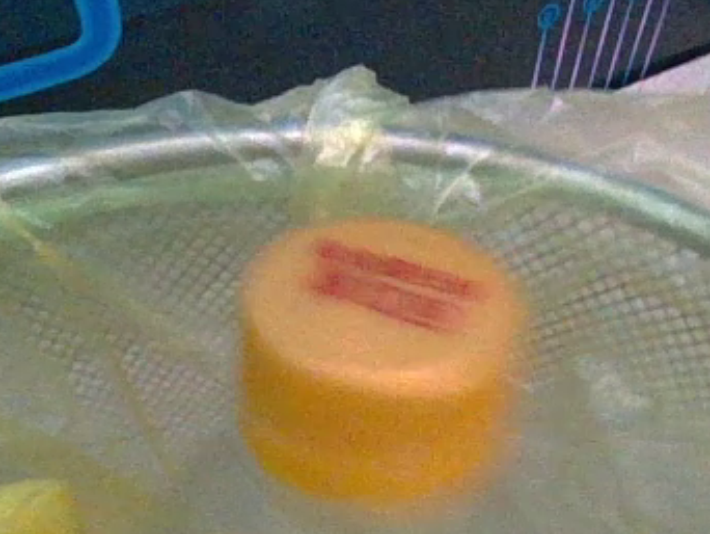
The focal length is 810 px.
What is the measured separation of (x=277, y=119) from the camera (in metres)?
0.151

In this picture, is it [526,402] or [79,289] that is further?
[526,402]

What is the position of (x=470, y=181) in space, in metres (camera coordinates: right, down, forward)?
(0.022, -0.016, 0.150)

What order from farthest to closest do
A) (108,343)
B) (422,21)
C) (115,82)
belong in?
(422,21), (115,82), (108,343)

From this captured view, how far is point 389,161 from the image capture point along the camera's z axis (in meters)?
0.151

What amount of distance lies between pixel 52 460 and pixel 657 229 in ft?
0.462

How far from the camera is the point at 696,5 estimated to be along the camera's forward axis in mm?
568

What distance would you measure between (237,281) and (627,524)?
0.352ft

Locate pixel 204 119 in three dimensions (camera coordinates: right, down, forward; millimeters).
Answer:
(-28, -27, 150)

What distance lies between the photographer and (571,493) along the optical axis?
196 mm

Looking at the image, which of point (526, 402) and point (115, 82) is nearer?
point (526, 402)

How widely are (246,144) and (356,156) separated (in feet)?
0.067

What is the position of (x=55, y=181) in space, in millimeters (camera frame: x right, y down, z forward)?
(-53, -15, 145)

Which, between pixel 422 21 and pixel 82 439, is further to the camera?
pixel 422 21

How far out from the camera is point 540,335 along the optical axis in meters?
0.170

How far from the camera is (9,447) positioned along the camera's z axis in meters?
0.179

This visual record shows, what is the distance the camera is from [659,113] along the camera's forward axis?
0.138 m

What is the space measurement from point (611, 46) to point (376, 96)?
1.473 ft

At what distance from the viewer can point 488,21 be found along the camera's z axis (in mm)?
476

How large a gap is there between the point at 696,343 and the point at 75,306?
11.9 centimetres

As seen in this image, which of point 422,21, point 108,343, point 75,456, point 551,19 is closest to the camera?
point 108,343

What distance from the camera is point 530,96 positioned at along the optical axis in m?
0.143
